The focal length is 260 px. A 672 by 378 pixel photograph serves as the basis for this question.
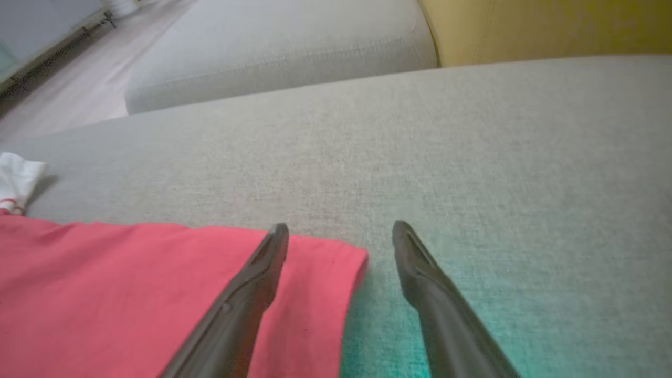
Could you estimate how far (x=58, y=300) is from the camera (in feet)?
0.42

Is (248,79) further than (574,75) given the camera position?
Yes

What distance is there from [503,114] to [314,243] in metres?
0.15

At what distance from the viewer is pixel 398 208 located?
0.440ft

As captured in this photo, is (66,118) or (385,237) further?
(66,118)

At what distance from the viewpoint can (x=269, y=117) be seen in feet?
0.70

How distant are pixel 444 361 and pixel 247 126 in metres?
0.21

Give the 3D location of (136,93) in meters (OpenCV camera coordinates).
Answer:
(-0.345, -0.201, 0.436)

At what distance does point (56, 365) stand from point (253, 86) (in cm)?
39.4

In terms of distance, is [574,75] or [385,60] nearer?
[574,75]

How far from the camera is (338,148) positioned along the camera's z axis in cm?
17.1

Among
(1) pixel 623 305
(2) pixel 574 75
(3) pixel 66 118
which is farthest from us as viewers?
(3) pixel 66 118

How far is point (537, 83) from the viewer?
0.616ft

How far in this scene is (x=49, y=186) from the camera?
213 mm

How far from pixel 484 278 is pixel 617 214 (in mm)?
74

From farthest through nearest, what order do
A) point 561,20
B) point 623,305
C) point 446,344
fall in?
point 561,20, point 623,305, point 446,344

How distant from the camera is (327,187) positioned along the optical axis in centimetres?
15.0

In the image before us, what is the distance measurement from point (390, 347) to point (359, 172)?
94 mm

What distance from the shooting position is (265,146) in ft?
0.61

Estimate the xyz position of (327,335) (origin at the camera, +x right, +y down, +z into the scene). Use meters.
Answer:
(-0.003, 0.046, 0.095)

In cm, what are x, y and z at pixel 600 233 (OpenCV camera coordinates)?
(11.8, 1.1, 11.1)

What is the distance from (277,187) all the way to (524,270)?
5.14 inches

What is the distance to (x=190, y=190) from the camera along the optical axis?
0.17 m
